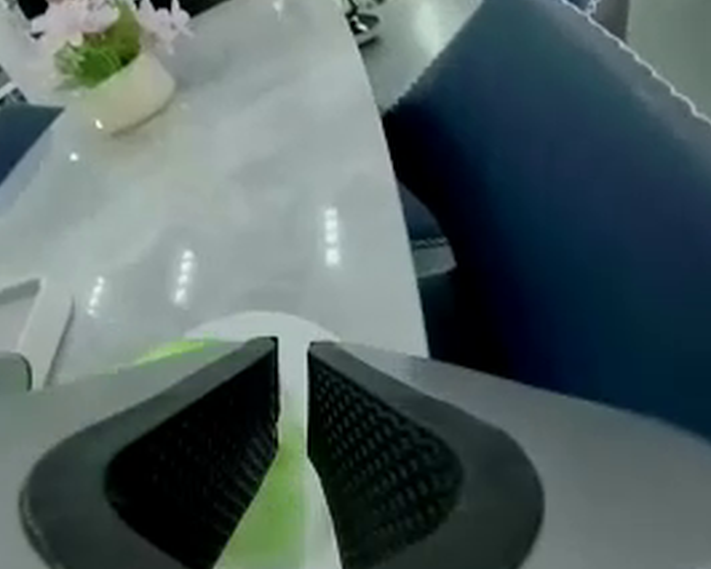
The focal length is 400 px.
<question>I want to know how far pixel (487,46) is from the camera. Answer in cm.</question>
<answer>The camera is separated from pixel (487,46) by 22.2 cm.</answer>
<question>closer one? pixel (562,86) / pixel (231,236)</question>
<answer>Checking pixel (562,86) against pixel (231,236), the one with less depth is pixel (562,86).</answer>
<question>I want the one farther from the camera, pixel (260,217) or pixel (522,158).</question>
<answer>Given pixel (260,217) and pixel (522,158), the farther one from the lens is pixel (260,217).</answer>
